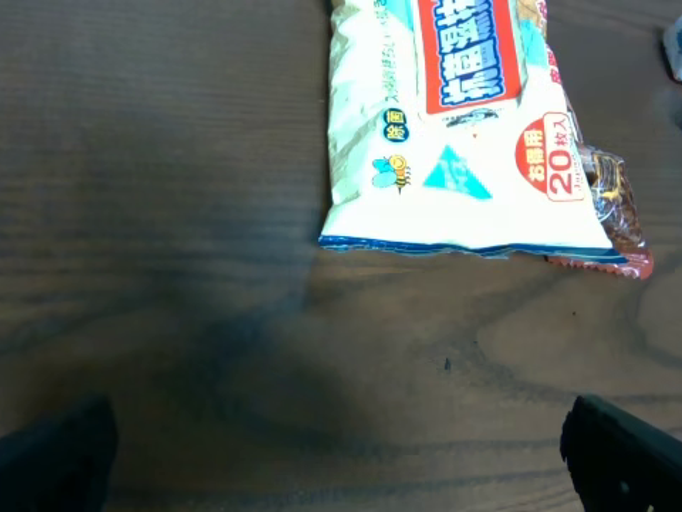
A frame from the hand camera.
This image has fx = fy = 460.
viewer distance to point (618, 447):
3in
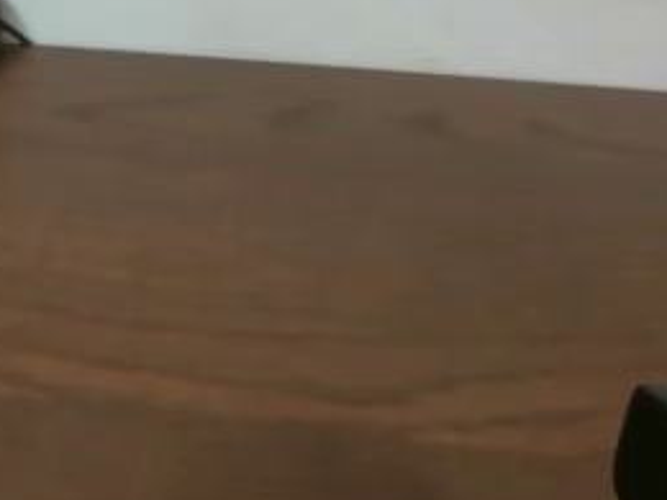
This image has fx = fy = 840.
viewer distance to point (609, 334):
15in
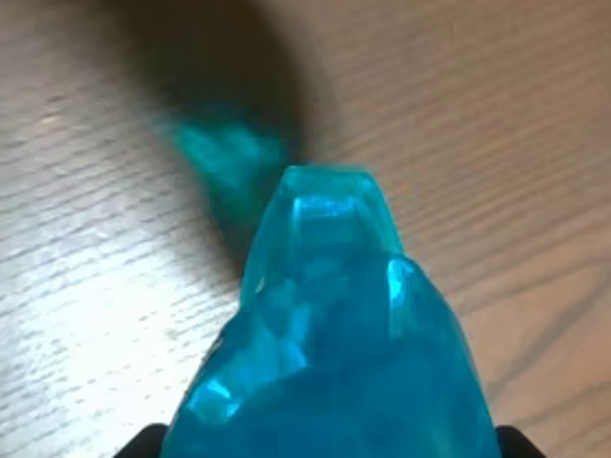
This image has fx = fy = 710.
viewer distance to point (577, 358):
11in
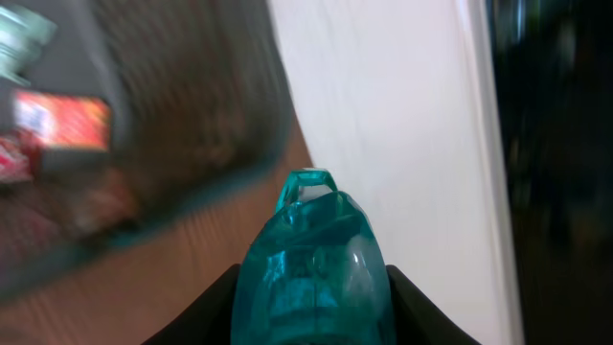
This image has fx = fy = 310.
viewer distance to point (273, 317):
3in
